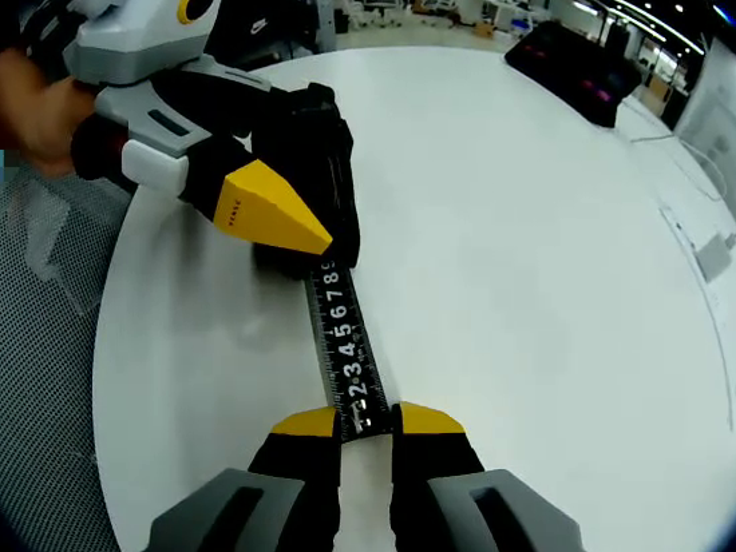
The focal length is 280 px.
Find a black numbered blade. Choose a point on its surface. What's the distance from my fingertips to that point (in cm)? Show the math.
Where the fingertips would meet: pixel (375, 394), depth ≈ 12.5 cm
Black numbered blade: pixel (344, 349), depth ≈ 11.8 cm
Ahead = object depth - fingertip depth = 11.8 - 12.5 = -0.7 cm
Right of the fingertips ≈ -1.4 cm
Down from the fingertips ≈ -2.5 cm
Total distance = sqrt(ahead^2 + right^2 + down^2) = sqrt((-0.7)^2 + (-1.4)^2 + (-2.5)^2) = 2.9 cm
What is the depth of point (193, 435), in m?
0.114
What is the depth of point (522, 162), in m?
0.205
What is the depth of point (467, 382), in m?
0.127
